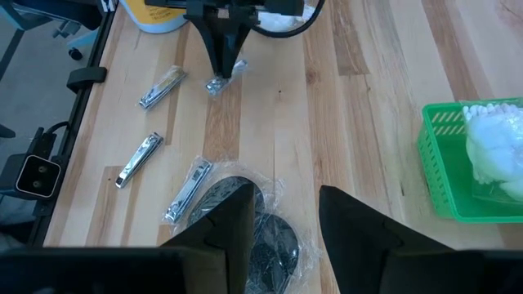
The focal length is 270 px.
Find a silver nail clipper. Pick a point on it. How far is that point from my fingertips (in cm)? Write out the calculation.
Where the fingertips would meet: pixel (288, 193), depth ≈ 10.9 cm
Silver nail clipper: pixel (153, 141), depth ≈ 33.6 cm
Ahead = object depth - fingertip depth = 33.6 - 10.9 = 22.7 cm
Right of the fingertips ≈ -14.8 cm
Down from the fingertips ≈ -2.7 cm
Straight-line distance = sqrt(ahead^2 + right^2 + down^2) = sqrt(22.7^2 + (-14.8)^2 + (-2.7)^2) = 27.2 cm
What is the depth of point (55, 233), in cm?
31.3
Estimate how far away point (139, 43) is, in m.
0.427
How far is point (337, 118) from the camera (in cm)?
33.0
